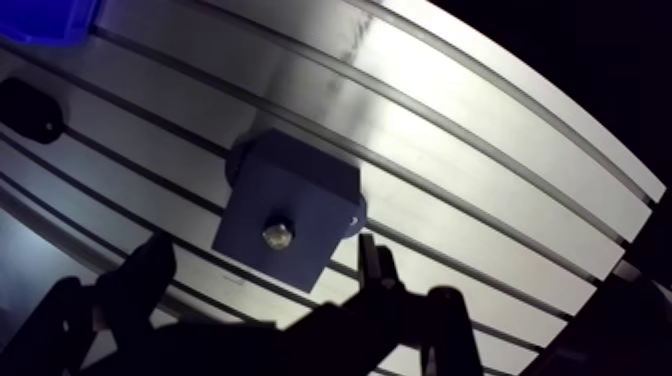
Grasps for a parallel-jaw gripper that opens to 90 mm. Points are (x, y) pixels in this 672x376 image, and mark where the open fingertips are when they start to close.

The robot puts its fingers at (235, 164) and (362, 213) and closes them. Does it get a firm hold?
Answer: Yes

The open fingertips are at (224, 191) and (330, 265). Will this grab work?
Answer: Yes

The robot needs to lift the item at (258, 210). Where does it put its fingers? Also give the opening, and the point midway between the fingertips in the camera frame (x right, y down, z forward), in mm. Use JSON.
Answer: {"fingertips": [[226, 185], [346, 242]], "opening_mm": 90, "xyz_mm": [-31, 11, 257]}

